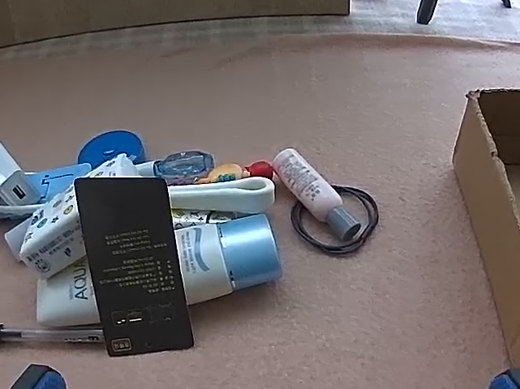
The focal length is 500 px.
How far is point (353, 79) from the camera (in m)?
0.410
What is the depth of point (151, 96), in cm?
40.5
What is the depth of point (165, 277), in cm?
25.8
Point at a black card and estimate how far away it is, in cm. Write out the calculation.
Pixel: (126, 217)
Endpoints: (118, 178), (149, 352)
Span in the image = √((149 − 118)² + (352 − 178)²) = 177 px
Actual span ≈ 9.4 cm
Distance from the camera = focal length × actual span ÷ span in the image = 500 × 9.4 ÷ 177 = 26.6 cm
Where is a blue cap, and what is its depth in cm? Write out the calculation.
Pixel: (247, 239)
Endpoints: (240, 217), (259, 284)
Span in the image = √((259 − 240)² + (284 − 217)²) = 70 px
Actual span ≈ 3.9 cm
Distance from the camera = focal length × actual span ÷ span in the image = 500 × 3.9 ÷ 70 = 27.9 cm
